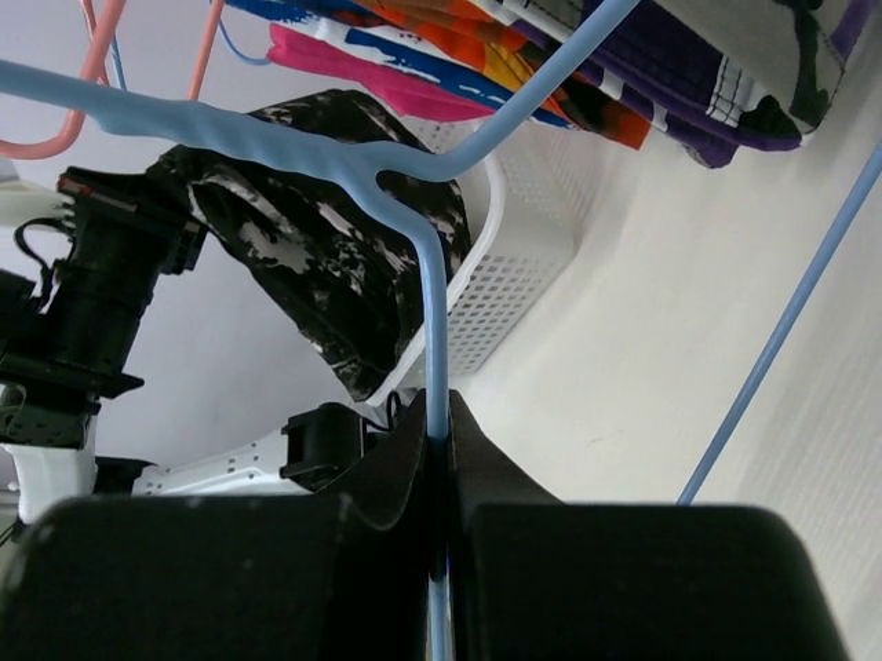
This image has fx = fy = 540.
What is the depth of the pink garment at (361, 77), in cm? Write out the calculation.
Real size ~ 13.2 cm
Edges: (275, 45), (471, 119)
Size in pixels = sqrt((471 - 275)**2 + (119 - 45)**2) = 210 px
Distance = focal length * real size / size in pixels = 540 * 13.2 / 210 = 33.9 cm
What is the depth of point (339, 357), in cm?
47.0
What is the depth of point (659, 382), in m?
0.344
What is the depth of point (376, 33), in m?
0.270
